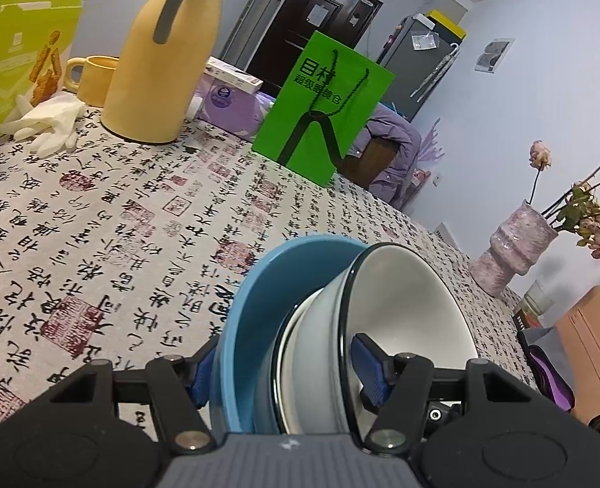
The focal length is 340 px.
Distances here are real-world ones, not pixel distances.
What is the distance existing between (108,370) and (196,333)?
0.209m

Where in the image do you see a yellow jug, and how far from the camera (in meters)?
(168,51), 0.397 meters

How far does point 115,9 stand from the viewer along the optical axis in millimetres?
2145

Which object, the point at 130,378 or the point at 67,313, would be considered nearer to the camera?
the point at 130,378

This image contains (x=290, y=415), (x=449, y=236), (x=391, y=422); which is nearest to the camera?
(x=391, y=422)

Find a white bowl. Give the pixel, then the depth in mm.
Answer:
(409, 307), 174 mm

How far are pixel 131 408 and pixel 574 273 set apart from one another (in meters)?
1.223

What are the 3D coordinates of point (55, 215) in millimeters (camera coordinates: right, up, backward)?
(-256, 34, -283)

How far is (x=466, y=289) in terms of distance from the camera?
0.698m

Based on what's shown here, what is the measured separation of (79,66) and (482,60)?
2.644m

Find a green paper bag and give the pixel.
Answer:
[324,110]

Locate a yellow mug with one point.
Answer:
[94,78]

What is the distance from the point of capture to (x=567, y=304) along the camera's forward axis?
0.815 metres

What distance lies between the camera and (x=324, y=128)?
0.647 m

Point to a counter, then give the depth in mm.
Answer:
[114,213], 334 mm

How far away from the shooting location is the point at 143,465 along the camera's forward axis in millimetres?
45

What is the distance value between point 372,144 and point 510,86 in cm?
120.9

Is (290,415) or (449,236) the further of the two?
(449,236)

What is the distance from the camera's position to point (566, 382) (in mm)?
499

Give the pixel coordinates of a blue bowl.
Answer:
(248, 320)

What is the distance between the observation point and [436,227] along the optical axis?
186.0 centimetres

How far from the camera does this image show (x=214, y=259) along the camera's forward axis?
0.367m

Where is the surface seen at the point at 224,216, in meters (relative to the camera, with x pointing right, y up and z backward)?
(-0.101, 0.038, -0.442)
